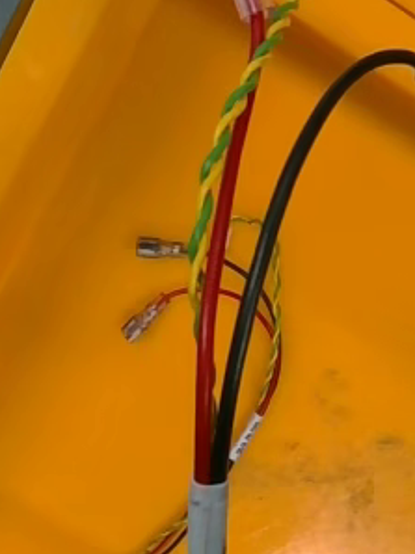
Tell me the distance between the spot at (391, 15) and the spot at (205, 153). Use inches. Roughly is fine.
About 4 inches
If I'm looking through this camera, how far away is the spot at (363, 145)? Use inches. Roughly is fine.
About 10 inches
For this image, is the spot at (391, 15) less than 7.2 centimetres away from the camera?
No
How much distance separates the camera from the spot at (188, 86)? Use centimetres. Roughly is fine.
About 25 centimetres
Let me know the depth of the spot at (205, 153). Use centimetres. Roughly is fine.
About 26 centimetres
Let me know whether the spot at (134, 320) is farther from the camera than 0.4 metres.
No
